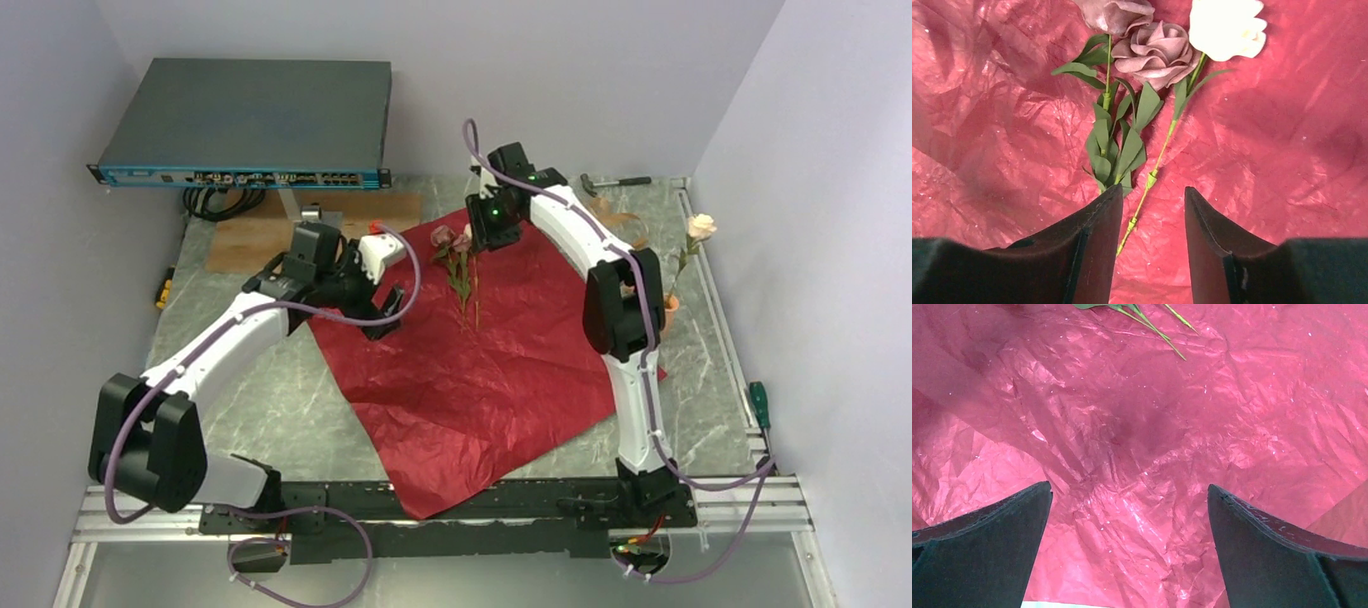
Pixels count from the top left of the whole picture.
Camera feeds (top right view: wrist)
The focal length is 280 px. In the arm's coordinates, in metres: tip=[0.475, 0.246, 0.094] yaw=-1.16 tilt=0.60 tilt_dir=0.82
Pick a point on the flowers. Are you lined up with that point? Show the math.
Flowers: at (1155, 54)
Spot straight below the gripper: (1181, 149)
Error right in the image ≈ -0.011 m
Error up in the image ≈ 0.068 m
Image right, in the arm's axes = (cos(yaw), sin(yaw)) = (cos(-1.16), sin(-1.16)) = (0.399, -0.917)
Image up, in the arm's axes = (-sin(yaw), cos(yaw)) = (0.917, 0.399)
Move = error right * image right + error up * image up = -0.011 * (0.399, -0.917) + 0.068 * (0.917, 0.399) = (0.058, 0.037) m
New position = tip + move = (0.475, 0.246) + (0.058, 0.037) = (0.533, 0.283) m
Distance to move = sqrt(0.058^2 + 0.037^2) = 0.069 m
Lined up (within 0.02 m)? 0.069 >= 0.02, so no
